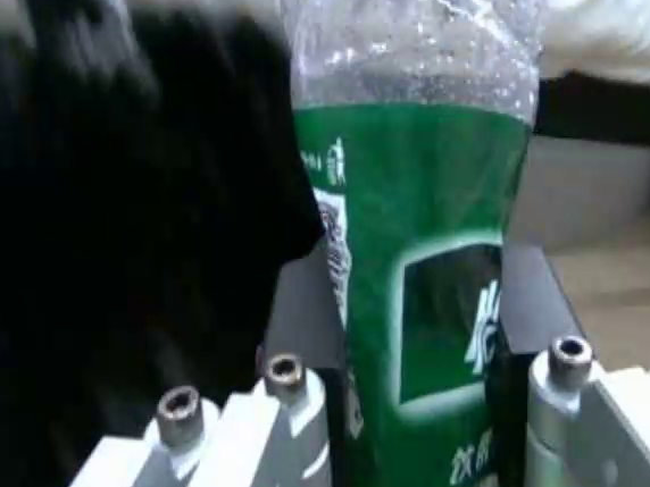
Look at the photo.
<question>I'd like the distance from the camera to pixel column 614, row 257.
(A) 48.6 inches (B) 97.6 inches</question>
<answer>(A)</answer>
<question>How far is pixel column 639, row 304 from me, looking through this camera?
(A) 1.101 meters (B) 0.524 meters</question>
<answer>(A)</answer>
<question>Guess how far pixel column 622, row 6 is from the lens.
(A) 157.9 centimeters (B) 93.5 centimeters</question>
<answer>(B)</answer>
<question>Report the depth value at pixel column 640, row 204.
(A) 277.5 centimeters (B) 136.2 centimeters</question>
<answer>(B)</answer>
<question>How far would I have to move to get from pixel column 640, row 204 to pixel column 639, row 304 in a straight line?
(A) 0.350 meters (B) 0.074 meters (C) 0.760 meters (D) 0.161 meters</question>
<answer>(A)</answer>
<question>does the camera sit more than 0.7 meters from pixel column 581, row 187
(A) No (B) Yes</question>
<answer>(B)</answer>
